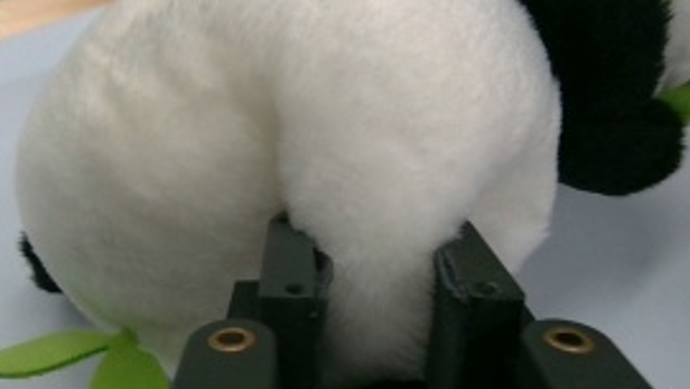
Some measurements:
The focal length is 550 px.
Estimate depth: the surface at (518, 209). around 11.1 cm
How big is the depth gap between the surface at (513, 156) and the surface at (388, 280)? around 2.5 cm
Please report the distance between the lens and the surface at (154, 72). around 11.6 cm
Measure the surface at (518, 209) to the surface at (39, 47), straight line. around 24.0 cm
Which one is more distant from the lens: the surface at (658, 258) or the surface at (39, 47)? the surface at (39, 47)
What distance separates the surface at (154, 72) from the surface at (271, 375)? around 7.8 cm
